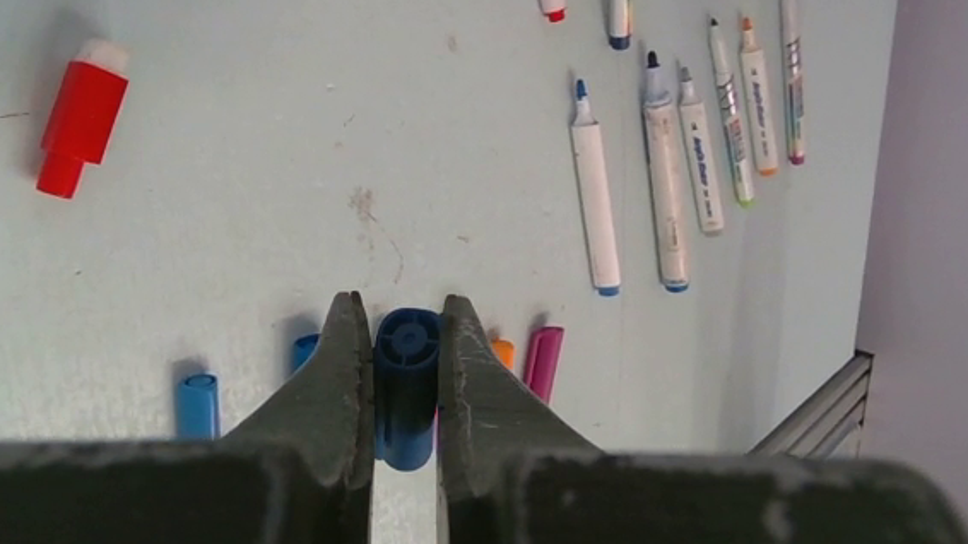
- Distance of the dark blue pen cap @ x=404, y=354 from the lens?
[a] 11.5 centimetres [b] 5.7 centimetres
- a
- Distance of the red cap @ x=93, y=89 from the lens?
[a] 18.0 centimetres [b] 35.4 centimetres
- a
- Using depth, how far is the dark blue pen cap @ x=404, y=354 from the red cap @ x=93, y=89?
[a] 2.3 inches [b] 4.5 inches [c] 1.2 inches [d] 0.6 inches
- b
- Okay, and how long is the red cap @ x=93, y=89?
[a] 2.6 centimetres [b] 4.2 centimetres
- b
